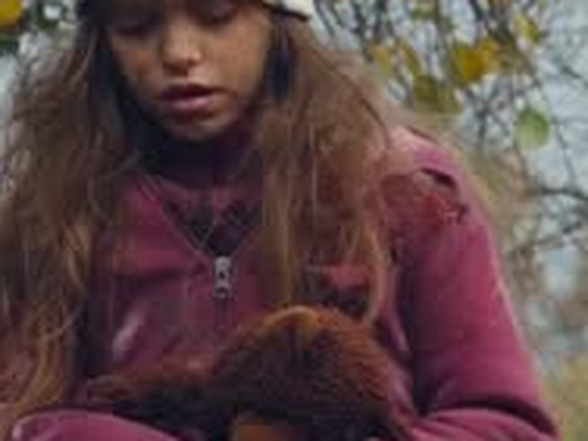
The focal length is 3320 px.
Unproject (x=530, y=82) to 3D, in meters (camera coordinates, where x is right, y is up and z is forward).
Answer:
(0.41, 0.24, 5.85)

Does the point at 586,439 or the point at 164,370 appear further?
the point at 586,439

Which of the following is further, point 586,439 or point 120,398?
point 586,439

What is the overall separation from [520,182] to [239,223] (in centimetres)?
428

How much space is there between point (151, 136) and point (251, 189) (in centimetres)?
17

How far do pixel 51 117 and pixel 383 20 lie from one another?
2.80m

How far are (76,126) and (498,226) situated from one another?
1.27 ft

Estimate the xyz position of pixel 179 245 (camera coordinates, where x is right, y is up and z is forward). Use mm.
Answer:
(-95, -21, 2768)

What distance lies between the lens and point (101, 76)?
2892 millimetres

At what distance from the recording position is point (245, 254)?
2.73 metres

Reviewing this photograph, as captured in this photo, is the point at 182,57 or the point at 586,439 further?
the point at 586,439

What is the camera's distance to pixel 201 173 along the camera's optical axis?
2.84 metres

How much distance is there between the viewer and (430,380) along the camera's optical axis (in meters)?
2.65

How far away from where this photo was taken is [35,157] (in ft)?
9.55

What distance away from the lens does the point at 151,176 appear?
285 centimetres

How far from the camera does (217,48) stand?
2.77 m

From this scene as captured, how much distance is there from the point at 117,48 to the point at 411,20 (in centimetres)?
289

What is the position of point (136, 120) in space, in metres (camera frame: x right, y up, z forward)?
(-0.14, 0.09, 2.91)

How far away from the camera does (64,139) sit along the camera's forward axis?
287 cm

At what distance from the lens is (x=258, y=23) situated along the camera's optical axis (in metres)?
2.79

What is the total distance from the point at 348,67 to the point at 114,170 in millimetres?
222
